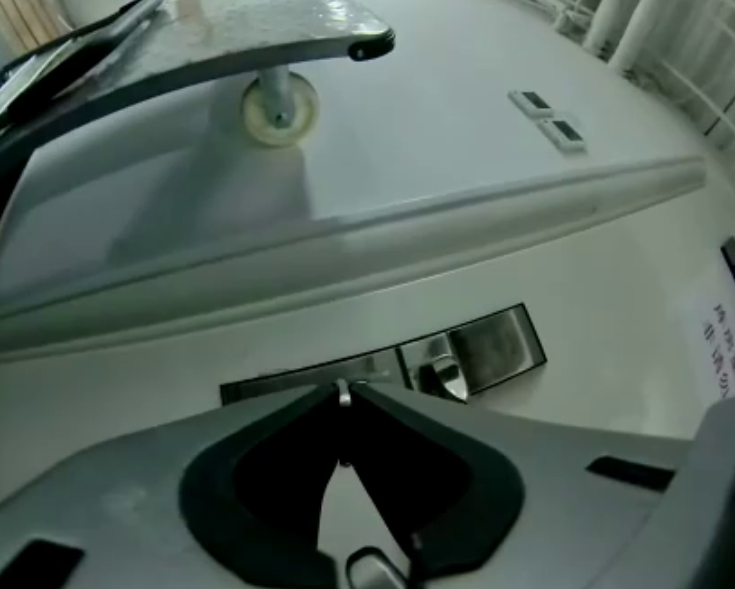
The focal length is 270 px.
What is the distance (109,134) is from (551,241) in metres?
0.927

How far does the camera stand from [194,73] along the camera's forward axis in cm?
21.1

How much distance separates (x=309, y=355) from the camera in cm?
26.2

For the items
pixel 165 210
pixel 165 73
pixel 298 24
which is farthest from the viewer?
pixel 165 210

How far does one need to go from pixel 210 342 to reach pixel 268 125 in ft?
1.069

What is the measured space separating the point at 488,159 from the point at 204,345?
49.6cm

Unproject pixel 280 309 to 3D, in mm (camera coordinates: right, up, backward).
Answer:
(-94, -18, -290)

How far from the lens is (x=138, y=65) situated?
0.205m

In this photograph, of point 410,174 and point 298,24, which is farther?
point 410,174

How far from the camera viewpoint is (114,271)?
288 mm

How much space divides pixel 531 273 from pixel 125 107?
1.758 ft

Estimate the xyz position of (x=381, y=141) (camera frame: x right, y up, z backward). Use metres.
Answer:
(0.029, 0.256, -0.416)

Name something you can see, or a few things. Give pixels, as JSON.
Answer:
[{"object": "thin silver key", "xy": [342, 400]}]

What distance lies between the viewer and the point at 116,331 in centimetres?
26.5

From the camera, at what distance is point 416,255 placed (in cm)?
32.3

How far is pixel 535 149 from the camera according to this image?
433mm

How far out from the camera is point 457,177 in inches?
15.48

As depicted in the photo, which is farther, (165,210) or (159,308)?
(165,210)
